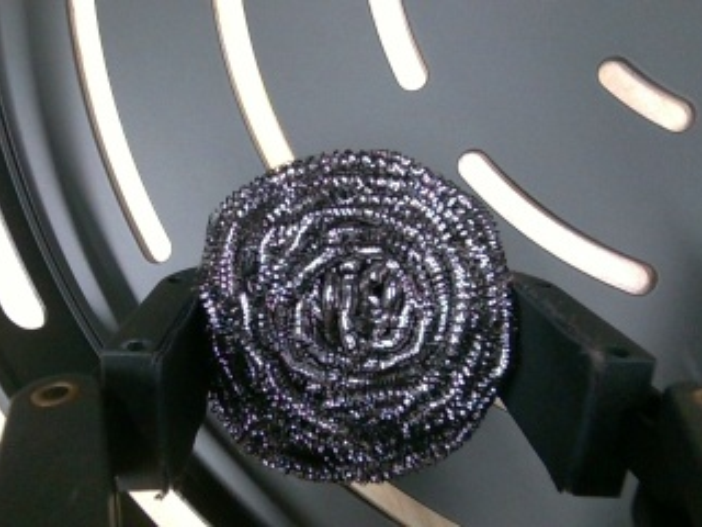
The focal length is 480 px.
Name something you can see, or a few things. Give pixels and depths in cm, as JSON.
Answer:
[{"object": "round steel-wool scourer", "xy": [356, 315], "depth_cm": 7.8}, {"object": "tray floor", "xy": [518, 99], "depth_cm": 12.8}]

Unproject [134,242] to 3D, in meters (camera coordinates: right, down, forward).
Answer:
(-0.060, -0.006, 0.127)

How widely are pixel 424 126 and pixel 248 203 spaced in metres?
0.07

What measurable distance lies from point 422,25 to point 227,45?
2.05 inches

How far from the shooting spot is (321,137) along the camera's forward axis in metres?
0.13

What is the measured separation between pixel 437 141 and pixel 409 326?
0.07 m

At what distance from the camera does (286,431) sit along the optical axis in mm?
80

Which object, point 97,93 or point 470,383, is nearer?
point 470,383

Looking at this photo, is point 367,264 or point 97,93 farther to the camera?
point 97,93

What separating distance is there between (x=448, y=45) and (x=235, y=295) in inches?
3.57

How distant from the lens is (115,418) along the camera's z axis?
0.209 feet

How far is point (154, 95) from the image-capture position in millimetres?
126

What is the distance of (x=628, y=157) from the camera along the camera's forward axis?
0.423 ft

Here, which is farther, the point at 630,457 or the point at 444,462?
the point at 444,462

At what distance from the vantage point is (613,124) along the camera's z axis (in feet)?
0.42

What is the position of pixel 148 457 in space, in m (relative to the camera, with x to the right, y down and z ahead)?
(-0.029, 0.028, 0.065)

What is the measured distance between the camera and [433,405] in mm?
81

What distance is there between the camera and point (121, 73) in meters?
0.13
